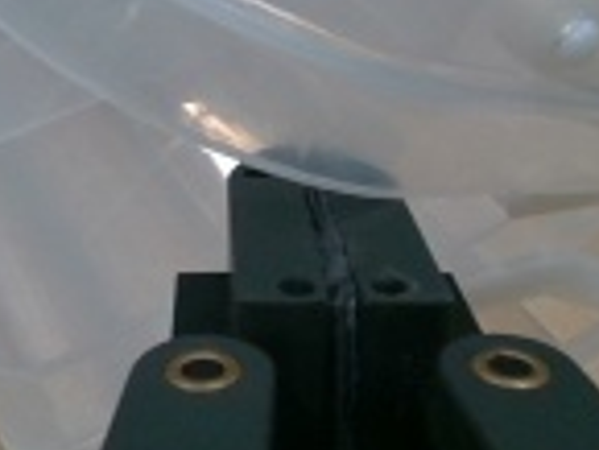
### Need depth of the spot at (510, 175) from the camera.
0.132 meters

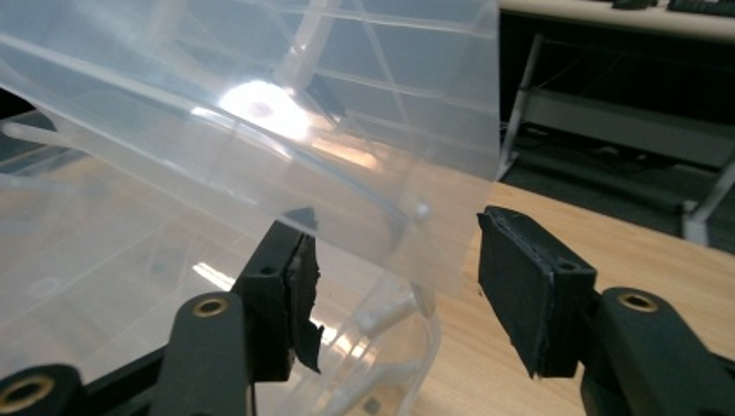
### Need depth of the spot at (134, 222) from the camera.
0.431 meters

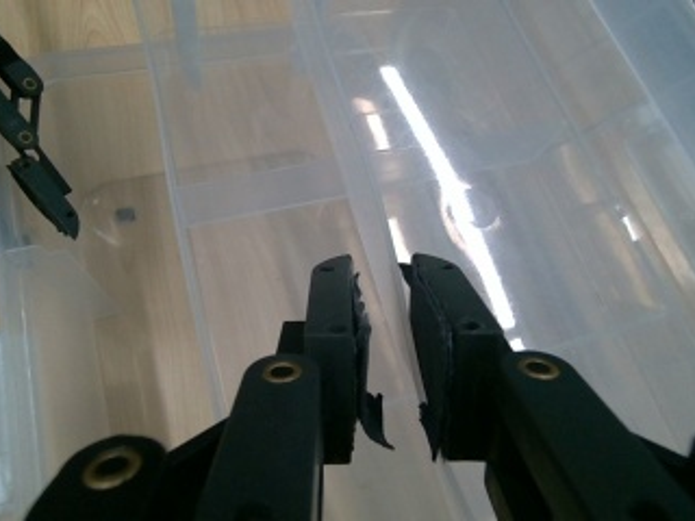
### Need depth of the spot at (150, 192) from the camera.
0.317 meters

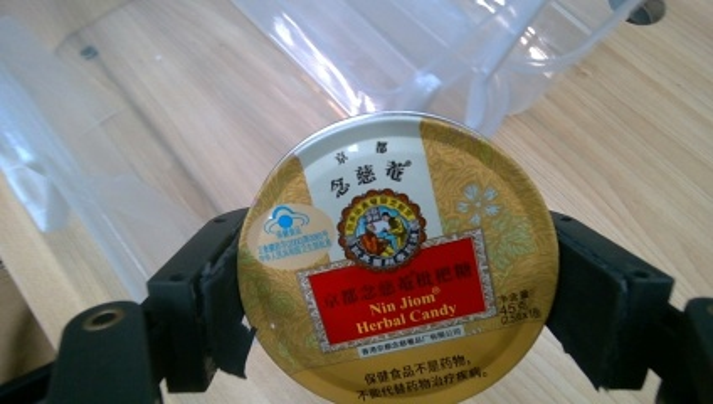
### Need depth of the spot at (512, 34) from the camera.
0.308 meters

